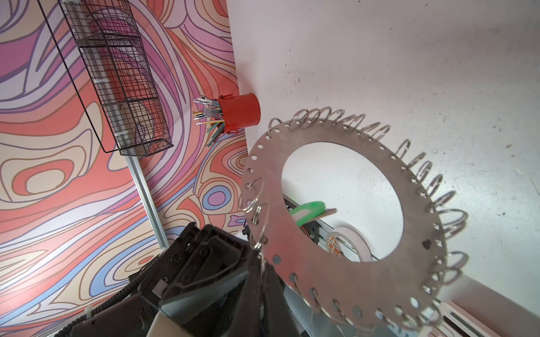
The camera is 28.7 cm above the table.
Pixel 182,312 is 30.3 cm above the table.
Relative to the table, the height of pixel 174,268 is 30.4 cm.
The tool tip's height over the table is 26.2 cm.
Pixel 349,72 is 0.0 cm above the table.
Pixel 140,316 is 34.6 cm above the table.
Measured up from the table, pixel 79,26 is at 37.0 cm.
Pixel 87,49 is 37.0 cm above the table.
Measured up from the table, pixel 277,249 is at 24.6 cm.
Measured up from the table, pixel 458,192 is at 0.0 cm.
